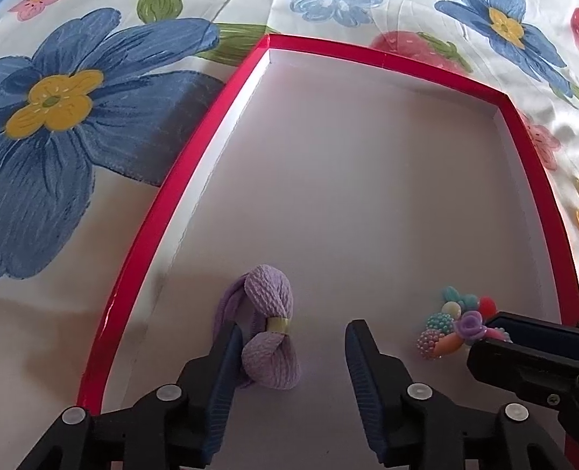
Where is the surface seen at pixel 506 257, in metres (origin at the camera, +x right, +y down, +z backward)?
(0.126, 0.012, -0.165)

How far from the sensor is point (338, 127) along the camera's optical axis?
0.21 m

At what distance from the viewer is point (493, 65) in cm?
29.8

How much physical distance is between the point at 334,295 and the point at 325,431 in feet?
0.20

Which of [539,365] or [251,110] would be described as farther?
[251,110]

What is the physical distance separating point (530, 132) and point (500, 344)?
263 mm

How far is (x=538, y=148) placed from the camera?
0.793ft

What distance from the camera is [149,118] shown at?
7.27 inches

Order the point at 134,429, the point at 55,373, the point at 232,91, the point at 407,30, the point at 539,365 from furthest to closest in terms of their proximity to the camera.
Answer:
1. the point at 407,30
2. the point at 232,91
3. the point at 55,373
4. the point at 539,365
5. the point at 134,429

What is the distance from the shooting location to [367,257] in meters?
0.16

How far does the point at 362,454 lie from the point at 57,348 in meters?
0.14

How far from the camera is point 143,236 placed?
13.1 centimetres

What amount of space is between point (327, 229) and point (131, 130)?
5.15 inches

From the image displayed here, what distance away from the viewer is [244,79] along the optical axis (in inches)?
8.16

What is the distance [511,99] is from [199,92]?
0.30 meters

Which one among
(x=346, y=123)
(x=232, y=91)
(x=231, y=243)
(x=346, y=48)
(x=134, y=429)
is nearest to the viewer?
(x=134, y=429)

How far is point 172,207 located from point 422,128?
17.9cm

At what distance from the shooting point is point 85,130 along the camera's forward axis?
177mm

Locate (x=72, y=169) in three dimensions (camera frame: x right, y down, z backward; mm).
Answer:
(-126, -39, -162)

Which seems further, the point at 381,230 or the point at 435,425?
the point at 381,230

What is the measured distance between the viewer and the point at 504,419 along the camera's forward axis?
59 mm

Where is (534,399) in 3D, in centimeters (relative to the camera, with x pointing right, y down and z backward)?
(8.4, 5.6, -8.1)

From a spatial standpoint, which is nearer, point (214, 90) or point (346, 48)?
point (214, 90)
